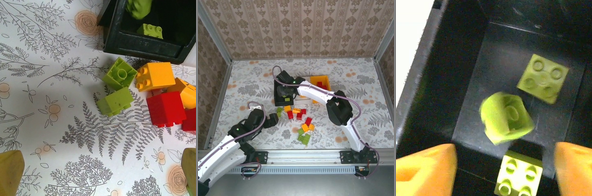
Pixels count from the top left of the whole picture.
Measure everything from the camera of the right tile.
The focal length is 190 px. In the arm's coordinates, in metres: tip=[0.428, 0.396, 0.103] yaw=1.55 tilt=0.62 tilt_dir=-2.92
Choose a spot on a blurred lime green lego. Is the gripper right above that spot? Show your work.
Blurred lime green lego: pixel (506, 119)
Spot straight below the gripper: (515, 138)
Error right in the image ≈ -0.006 m
Error up in the image ≈ 0.014 m
Image right, in the arm's axes = (cos(yaw), sin(yaw)) = (cos(1.55), sin(1.55)) = (0.021, 1.000)
Image up, in the arm's axes = (-sin(yaw), cos(yaw)) = (-1.000, 0.021)
Move = error right · image right + error up · image up = -0.006 · (0.021, 1.000) + 0.014 · (-1.000, 0.021) = (-0.014, -0.006) m
New position = tip + move = (0.428, 0.396) + (-0.014, -0.006) = (0.414, 0.390) m
Distance to move = √((-0.014)² + (-0.006)²) = 0.015 m
Lined up (within 0.02 m)? 0.015 < 0.02, so yes
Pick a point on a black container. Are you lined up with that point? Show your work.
Black container: pixel (425, 70)
Spot straight below the gripper: (515, 138)
Error right in the image ≈ -0.048 m
Error up in the image ≈ 0.044 m
Image right, in the arm's axes = (cos(yaw), sin(yaw)) = (cos(1.55), sin(1.55)) = (0.021, 1.000)
Image up, in the arm's axes = (-sin(yaw), cos(yaw)) = (-1.000, 0.021)
Move = error right · image right + error up · image up = -0.048 · (0.021, 1.000) + 0.044 · (-1.000, 0.021) = (-0.045, -0.047) m
New position = tip + move = (0.428, 0.396) + (-0.045, -0.047) = (0.383, 0.349) m
Distance to move = √((-0.045)² + (-0.047)²) = 0.065 m
Lined up (within 0.02 m)? 0.065 ≥ 0.02, so no
